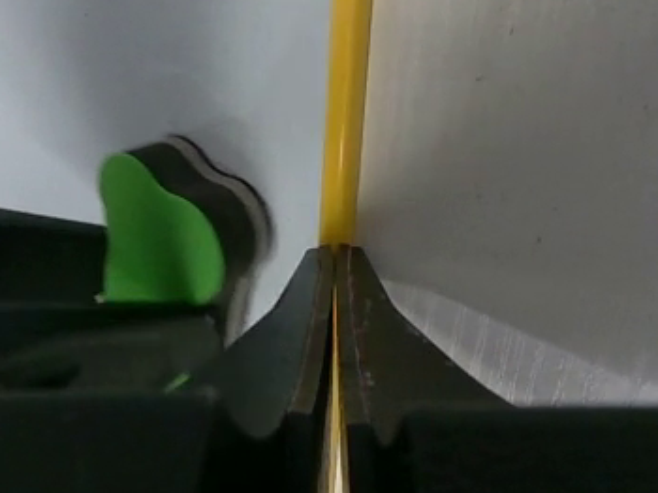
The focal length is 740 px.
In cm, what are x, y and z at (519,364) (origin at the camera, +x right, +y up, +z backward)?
(3.5, -2.1, -13.7)

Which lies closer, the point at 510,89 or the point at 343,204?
the point at 510,89

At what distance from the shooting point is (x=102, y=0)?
173 millimetres

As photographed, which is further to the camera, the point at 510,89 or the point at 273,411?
the point at 510,89

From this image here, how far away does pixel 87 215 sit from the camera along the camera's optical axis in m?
0.215

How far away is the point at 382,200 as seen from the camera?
0.462 ft

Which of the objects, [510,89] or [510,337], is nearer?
[510,89]

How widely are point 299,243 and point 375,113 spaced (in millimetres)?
38

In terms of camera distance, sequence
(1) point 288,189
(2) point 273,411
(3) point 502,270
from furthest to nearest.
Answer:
(1) point 288,189
(3) point 502,270
(2) point 273,411

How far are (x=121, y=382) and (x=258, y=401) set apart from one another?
3.20 inches

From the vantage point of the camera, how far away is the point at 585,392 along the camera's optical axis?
0.130 meters

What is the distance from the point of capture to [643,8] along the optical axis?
3.82 inches

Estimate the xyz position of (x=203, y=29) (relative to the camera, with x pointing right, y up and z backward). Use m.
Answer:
(-0.027, 0.046, -0.154)

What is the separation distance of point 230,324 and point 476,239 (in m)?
0.065

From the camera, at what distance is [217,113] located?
0.161 metres

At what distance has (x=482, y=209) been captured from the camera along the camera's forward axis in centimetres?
12.7

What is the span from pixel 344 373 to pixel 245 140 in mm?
82

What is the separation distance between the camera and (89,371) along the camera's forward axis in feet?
0.456

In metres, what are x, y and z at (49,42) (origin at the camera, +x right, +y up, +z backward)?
(-0.076, 0.055, -0.196)

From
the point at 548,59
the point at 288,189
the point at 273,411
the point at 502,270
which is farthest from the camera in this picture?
the point at 288,189

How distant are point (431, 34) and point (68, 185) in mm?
136

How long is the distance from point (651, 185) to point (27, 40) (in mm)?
171

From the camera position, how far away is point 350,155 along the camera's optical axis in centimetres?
14.0
